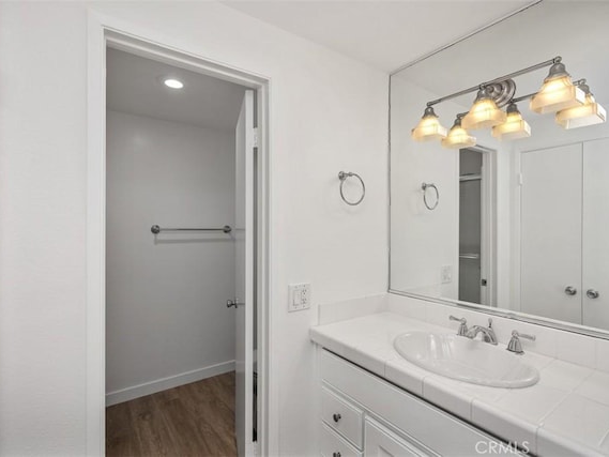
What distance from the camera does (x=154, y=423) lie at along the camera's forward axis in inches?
86.3

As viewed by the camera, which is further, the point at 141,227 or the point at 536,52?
the point at 141,227

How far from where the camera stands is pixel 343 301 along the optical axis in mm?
1682

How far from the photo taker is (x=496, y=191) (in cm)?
148

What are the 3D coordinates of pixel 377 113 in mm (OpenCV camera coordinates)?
(423, -666, 1845)

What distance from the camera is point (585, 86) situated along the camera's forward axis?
3.82 feet

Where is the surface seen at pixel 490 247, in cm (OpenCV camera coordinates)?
(90, 9, 152)

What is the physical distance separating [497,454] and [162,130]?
9.27ft

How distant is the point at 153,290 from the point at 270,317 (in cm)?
157

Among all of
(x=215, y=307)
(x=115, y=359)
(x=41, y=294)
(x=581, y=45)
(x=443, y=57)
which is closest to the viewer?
(x=41, y=294)

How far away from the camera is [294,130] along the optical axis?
1512 millimetres

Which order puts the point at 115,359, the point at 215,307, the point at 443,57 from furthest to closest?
the point at 215,307 → the point at 115,359 → the point at 443,57

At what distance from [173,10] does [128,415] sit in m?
2.54

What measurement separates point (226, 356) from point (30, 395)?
213 cm

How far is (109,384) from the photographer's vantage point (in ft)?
7.92

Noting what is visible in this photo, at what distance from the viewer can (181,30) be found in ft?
4.01

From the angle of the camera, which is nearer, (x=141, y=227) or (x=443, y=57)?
(x=443, y=57)

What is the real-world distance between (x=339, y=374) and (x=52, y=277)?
1136mm

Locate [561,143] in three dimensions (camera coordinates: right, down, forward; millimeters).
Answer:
(1012, -333, 1249)

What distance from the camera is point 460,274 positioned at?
162 cm

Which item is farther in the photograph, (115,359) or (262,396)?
(115,359)

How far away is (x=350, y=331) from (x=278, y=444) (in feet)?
2.02

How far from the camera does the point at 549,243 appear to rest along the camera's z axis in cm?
130
